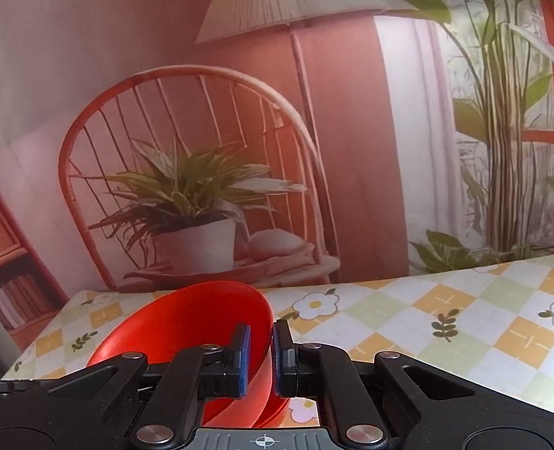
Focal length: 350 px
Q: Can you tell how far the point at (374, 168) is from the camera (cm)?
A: Roughly 49.8 cm.
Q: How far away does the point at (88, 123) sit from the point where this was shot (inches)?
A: Its depth is about 18.0 in.
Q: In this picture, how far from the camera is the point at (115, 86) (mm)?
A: It's about 434 mm away.
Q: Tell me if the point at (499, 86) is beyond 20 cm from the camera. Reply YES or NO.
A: YES
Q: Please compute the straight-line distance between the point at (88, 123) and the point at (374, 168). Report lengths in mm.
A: The distance is about 423 mm.
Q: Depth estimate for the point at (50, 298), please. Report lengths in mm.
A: It's roughly 639 mm from the lens.
